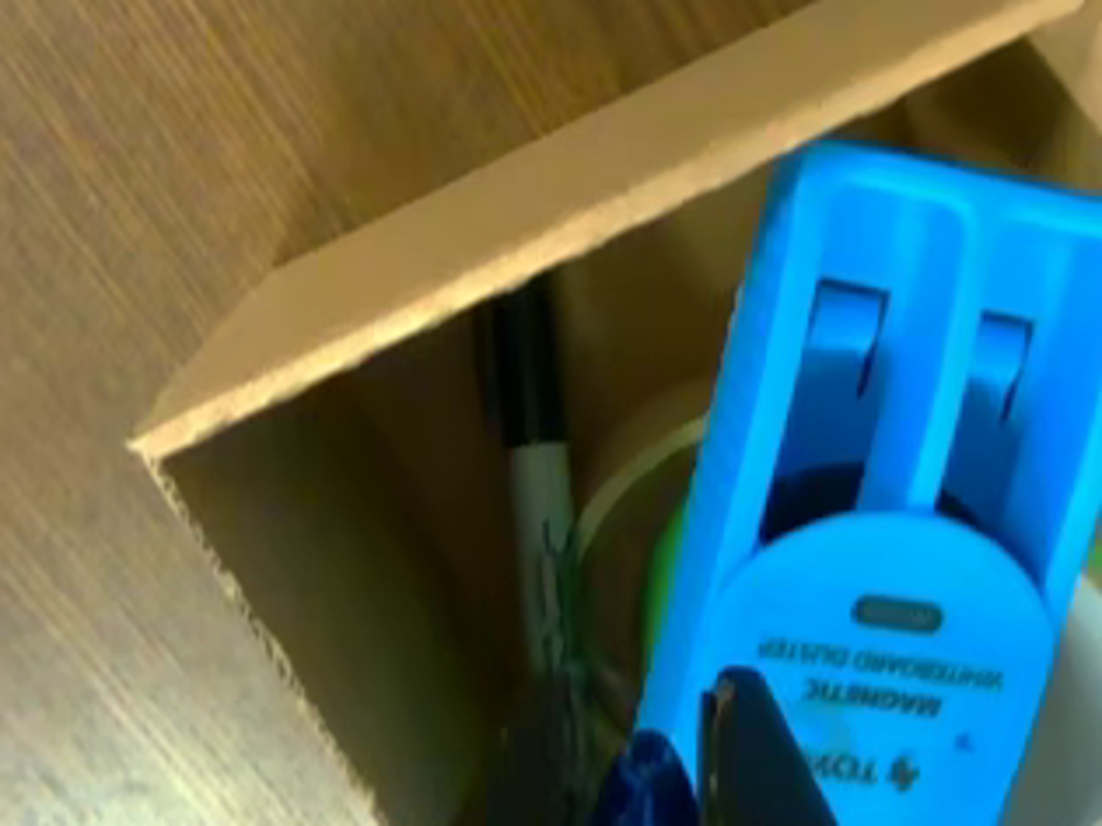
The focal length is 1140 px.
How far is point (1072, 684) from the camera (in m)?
0.200
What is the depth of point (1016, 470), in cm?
16.0
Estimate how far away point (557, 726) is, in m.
0.081
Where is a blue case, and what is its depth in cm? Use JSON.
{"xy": [946, 299], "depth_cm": 14.9}
